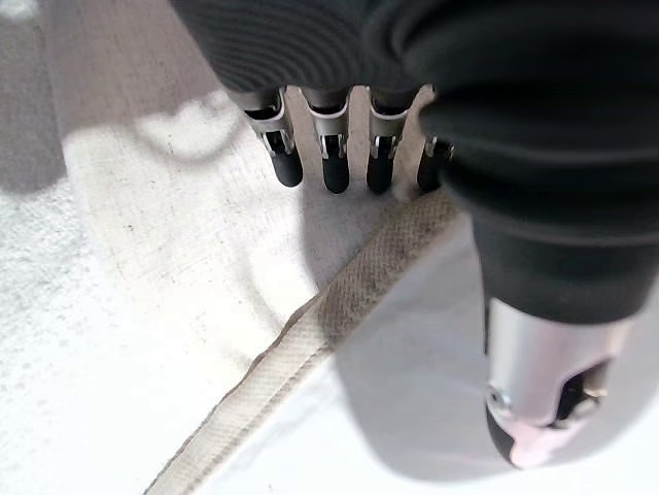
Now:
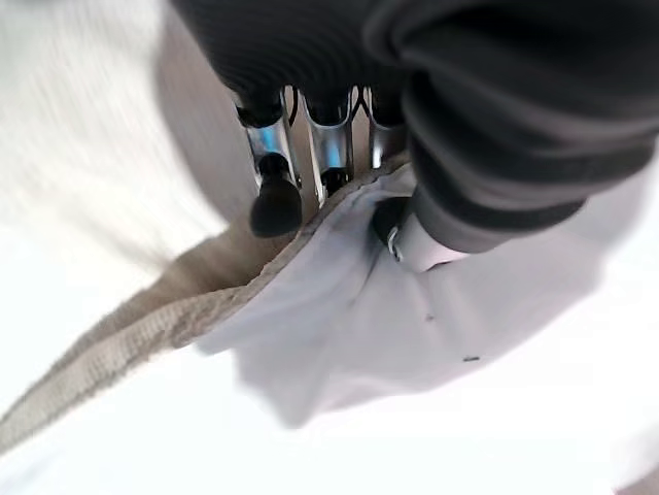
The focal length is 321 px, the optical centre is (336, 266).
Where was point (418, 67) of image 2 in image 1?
on the gripper
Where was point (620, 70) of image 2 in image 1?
on the gripper
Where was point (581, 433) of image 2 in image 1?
out of view
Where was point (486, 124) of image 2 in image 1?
on the gripper
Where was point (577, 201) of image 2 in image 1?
on the gripper
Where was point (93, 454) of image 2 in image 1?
out of view
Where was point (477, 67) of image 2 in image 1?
on the gripper
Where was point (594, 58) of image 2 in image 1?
on the gripper
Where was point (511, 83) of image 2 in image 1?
on the gripper
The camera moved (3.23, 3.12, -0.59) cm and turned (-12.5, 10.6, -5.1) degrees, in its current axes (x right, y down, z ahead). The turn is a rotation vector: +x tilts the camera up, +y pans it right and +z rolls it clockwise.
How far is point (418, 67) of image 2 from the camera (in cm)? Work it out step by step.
Match in image 1: it moves with the camera, so can't triangulate
Depth by eye ≈ 5.5 cm
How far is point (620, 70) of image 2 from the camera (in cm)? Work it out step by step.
Match in image 1: it moves with the camera, so can't triangulate
Depth by eye ≈ 4.2 cm
